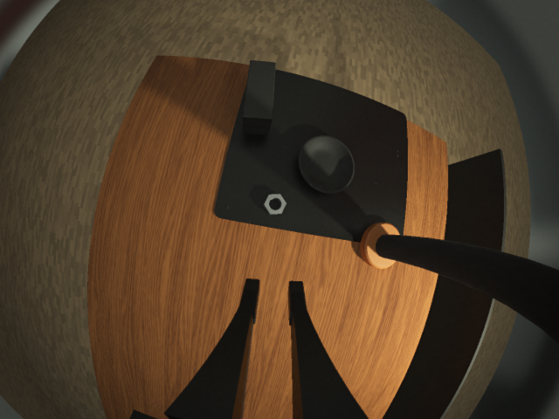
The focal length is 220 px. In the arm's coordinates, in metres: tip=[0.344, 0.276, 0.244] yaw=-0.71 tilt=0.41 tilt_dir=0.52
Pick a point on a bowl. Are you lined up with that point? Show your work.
Bowl: pixel (327, 164)
Going straight down, the gripper lands at: (256, 251)
Error right in the picture ≈ 0.119 m
Error up in the picture ≈ 0.161 m
Picture right, in the arm's axes = (cos(yaw), sin(yaw)) = (cos(-0.71), sin(-0.71)) = (0.758, -0.652)
Picture up, in the arm's axes = (-sin(yaw), cos(yaw)) = (0.652, 0.758)
Move = error right · picture right + error up · picture up = 0.119 · (0.758, -0.652) + 0.161 · (0.652, 0.758) = (0.195, 0.044) m
Target = tip + move = (0.344, 0.276) + (0.195, 0.044) = (0.539, 0.320) m
Distance to move = √(0.195² + 0.044²) = 0.200 m
Lined up (within 0.02 m)? 0.200 ≥ 0.02, so no
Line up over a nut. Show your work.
Nut: pixel (279, 199)
Going straight down, the gripper lands at: (256, 251)
Error right in the picture ≈ 0.031 m
Error up in the picture ≈ 0.088 m
Picture right, in the arm's axes = (cos(yaw), sin(yaw)) = (cos(-0.71), sin(-0.71)) = (0.758, -0.652)
Picture up, in the arm's axes = (-sin(yaw), cos(yaw)) = (0.652, 0.758)
Move = error right · picture right + error up · picture up = 0.031 · (0.758, -0.652) + 0.088 · (0.652, 0.758) = (0.081, 0.046) m
Target = tip + move = (0.344, 0.276) + (0.081, 0.046) = (0.425, 0.322) m
Distance to move = √(0.081² + 0.046²) = 0.093 m
Lined up before moving (within 0.02 m)? 0.093 ≥ 0.02, so no
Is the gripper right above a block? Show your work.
Block: pixel (258, 98)
Going straight down, the gripper lands at: (256, 251)
Error right in the picture ≈ -0.018 m
Error up in the picture ≈ 0.243 m
Picture right, in the arm's axes = (cos(yaw), sin(yaw)) = (cos(-0.71), sin(-0.71)) = (0.758, -0.652)
Picture up, in the arm's axes = (-sin(yaw), cos(yaw)) = (0.652, 0.758)
Move = error right · picture right + error up · picture up = -0.018 · (0.758, -0.652) + 0.243 · (0.652, 0.758) = (0.145, 0.196) m
Target = tip + move = (0.344, 0.276) + (0.145, 0.196) = (0.489, 0.472) m
Distance to move = √(0.145² + 0.196²) = 0.244 m
Lined up (within 0.02 m)? 0.244 ≥ 0.02, so no
